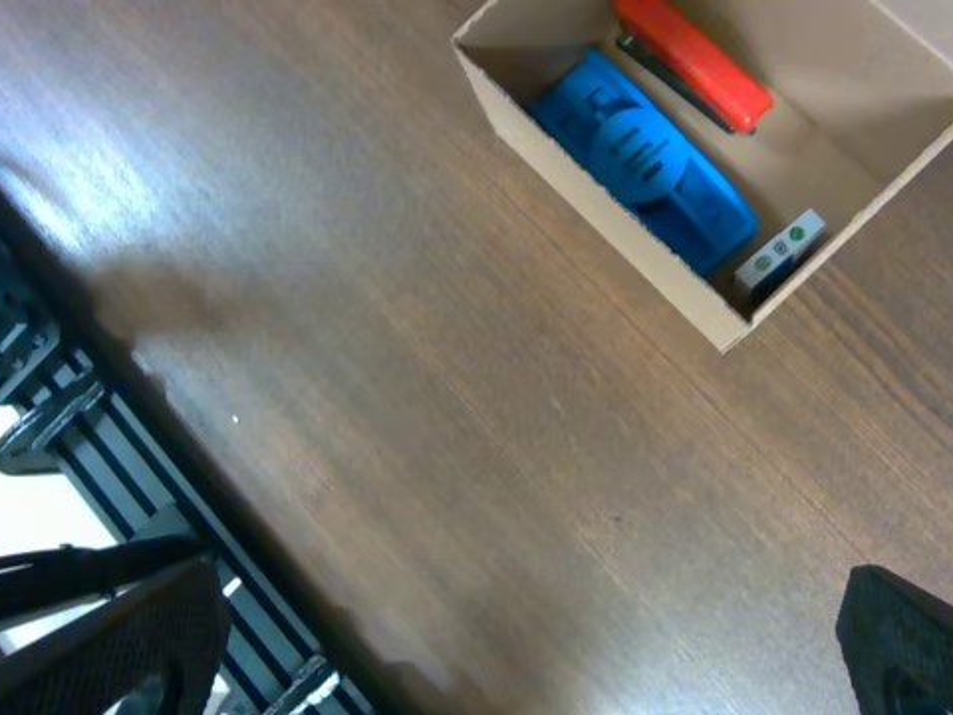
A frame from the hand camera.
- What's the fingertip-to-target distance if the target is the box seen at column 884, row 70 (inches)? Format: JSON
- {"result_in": 11.9}
